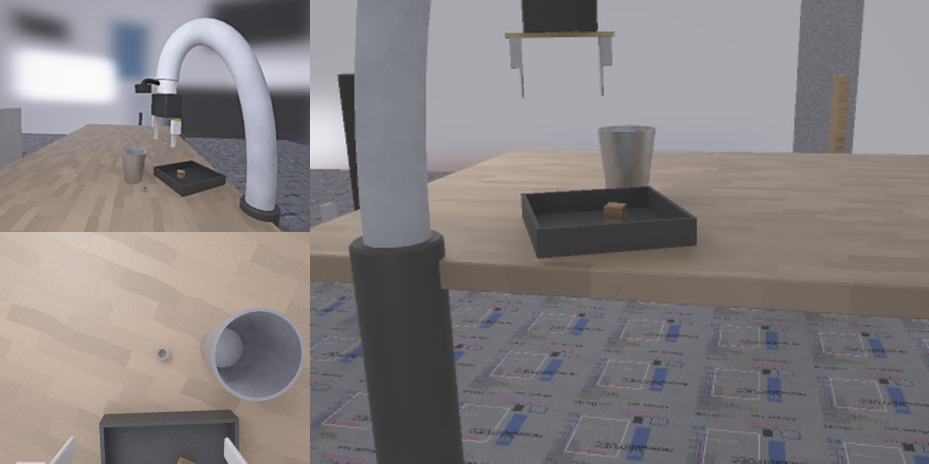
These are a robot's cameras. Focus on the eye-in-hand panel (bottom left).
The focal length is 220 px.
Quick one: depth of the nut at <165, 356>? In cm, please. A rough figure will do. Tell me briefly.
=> Approximately 27cm.
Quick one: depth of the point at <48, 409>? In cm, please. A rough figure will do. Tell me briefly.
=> Approximately 28cm.
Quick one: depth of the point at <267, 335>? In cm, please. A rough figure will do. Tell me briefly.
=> Approximately 23cm.
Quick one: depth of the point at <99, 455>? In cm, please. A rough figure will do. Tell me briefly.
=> Approximately 29cm.
